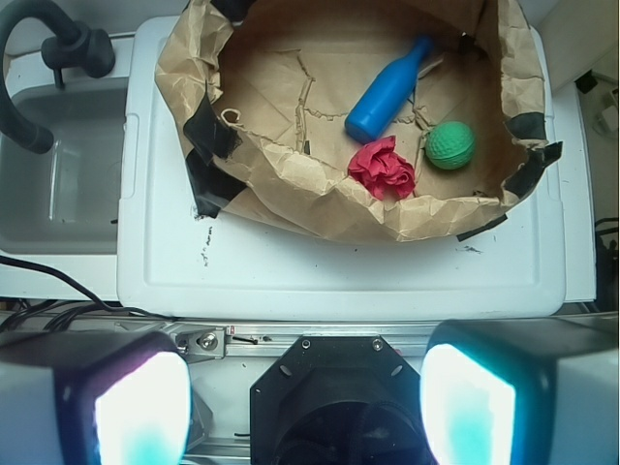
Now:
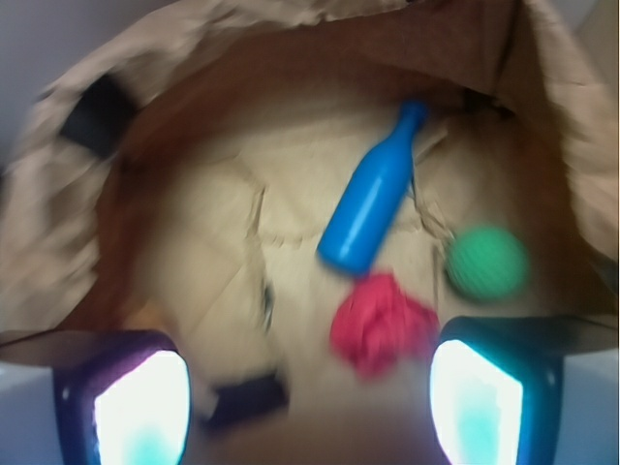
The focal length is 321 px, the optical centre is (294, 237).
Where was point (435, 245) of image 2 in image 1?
[421, 135]
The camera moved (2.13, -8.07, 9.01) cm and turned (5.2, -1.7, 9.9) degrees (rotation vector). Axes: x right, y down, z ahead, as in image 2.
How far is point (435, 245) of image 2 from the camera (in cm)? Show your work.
In image 1: (421, 135)
Lens distortion: small
With the camera's turn undone = (421, 135) rotated by (-5.2, 1.7, -9.9) degrees = (412, 145)
Disparity in y = 145 - 245 = -100 px
Pixels from centre = 145 - 237 = -92 px
Depth = (focal length × move down - pixels from centre × move ahead) / disparity = (321 × (-8.07) - (-92) × 9.01) / (-100) = (-2590.47 - (-828.92)) / (-100) = -1761.55 / (-100) = 17.6 cm
